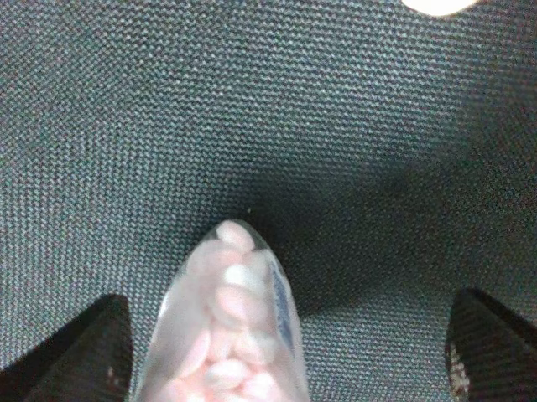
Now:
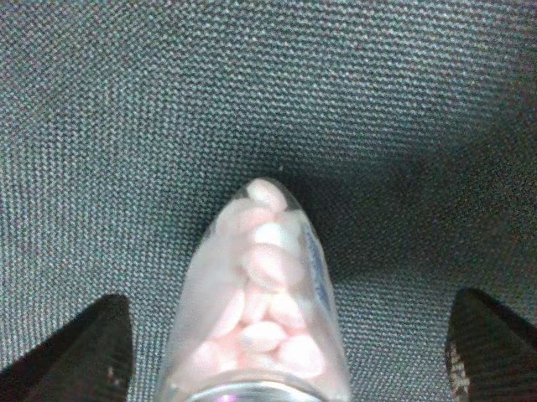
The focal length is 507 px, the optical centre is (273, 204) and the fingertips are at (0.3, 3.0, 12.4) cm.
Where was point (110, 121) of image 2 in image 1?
[85, 169]
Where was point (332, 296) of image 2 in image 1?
[298, 332]
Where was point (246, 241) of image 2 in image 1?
[213, 282]
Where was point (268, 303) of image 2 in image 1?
[232, 342]
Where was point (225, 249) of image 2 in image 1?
[194, 290]
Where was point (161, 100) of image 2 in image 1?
[134, 149]
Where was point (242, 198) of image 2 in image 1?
[211, 239]
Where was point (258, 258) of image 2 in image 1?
[223, 298]
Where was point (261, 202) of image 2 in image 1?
[229, 243]
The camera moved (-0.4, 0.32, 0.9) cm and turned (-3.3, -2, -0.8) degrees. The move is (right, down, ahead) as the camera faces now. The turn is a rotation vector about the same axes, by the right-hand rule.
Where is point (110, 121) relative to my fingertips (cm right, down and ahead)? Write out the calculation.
In image 1: (85, 169)
Lens distortion: small
With the camera's turn undone = (85, 169) rotated by (3.3, 2, 0.8) degrees = (105, 138)
Parallax in y = 138 − 121 = 17 px
Pixels from centre = 138 − 204 = -66 px
Depth = (focal length × move down − pixels from centre × move ahead) / parallax = (507 × 0.32 − (-66) × 0.9) / 17 = (162.24 − (-59.4)) / 17 = 221.64 / 17 = 13.0 cm
Right of the camera = (x − centre x) × depth / focal length = (110 − 273) × 13.0 / 507 = -4.2 cm
Down from the camera = (y − centre y) × depth / focal length = (121 − 204) × 13.0 / 507 = -2.1 cm
Offset = (right, down, depth) − fingertips = (-4.2, -2.1, 13.0) − (0.3, 3.0, 12.4) = (-4.5, -5.1, 0.6) cm
Between the fingers? no
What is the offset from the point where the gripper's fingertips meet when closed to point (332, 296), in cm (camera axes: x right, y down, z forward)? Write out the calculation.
In image 1: (298, 332)
Lens distortion: small
With the camera's turn undone = (298, 332) rotated by (3.3, 2, 0.8) degrees = (314, 302)
Parallax in x = 314 − 332 = -18 px
Pixels from centre = 314 − 273 = 41 px
Depth = (focal length × move right − pixels from centre × move ahead) / parallax = (507 × (-0.4) − 41 × 0.9) / (-18) = (-202.8 − 36.9) / (-18) = -239.7 / (-18) = 13.3 cm
Right of the camera = (x − centre x) × depth / focal length = (332 − 273) × 13.3 / 507 = 1.5 cm
Down from the camera = (y − centre y) × depth / focal length = (296 − 204) × 13.3 / 507 = 2.4 cm
Offset = (right, down, depth) − fingertips = (1.5, 2.4, 13.3) − (0.3, 3.0, 12.4) = (1.2, -0.6, 0.9) cm
Between the fingers? maybe
